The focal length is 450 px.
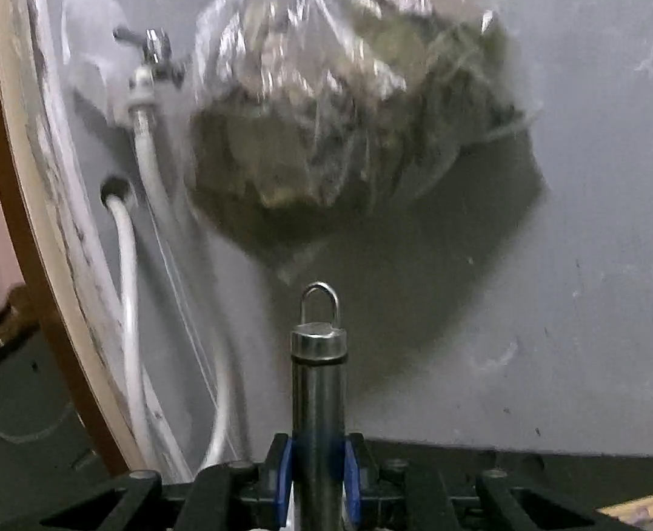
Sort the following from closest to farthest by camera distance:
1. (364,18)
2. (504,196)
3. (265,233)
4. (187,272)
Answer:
1. (364,18)
2. (265,233)
3. (504,196)
4. (187,272)

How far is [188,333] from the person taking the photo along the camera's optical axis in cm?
59.5

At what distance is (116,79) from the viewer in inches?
15.50

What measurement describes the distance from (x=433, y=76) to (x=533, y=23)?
0.149 m

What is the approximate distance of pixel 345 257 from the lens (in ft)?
1.455

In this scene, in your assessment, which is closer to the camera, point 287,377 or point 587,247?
point 587,247

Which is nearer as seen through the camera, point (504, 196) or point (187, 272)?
point (504, 196)

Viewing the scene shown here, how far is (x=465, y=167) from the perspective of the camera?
1.178ft

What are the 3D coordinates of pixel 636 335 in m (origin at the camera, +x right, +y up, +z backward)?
(0.268, -0.049, -0.318)

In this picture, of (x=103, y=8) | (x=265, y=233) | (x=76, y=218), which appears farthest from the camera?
(x=76, y=218)

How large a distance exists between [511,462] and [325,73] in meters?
0.390

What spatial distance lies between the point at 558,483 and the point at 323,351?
14.45 inches

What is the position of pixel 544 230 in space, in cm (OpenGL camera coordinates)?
(17.9, 3.3, -34.0)

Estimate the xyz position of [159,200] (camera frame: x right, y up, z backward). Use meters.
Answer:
(-0.157, 0.065, -0.406)

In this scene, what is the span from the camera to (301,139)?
26.0 centimetres

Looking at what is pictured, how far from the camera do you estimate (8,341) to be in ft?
2.437

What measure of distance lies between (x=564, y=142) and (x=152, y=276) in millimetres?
495

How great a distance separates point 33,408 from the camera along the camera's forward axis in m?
0.708

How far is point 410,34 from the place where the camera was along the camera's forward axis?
9.03 inches

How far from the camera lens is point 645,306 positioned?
308 millimetres

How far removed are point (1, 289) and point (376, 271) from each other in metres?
1.132

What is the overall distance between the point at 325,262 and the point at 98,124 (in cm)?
34.2

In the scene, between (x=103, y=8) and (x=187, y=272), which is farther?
(x=187, y=272)
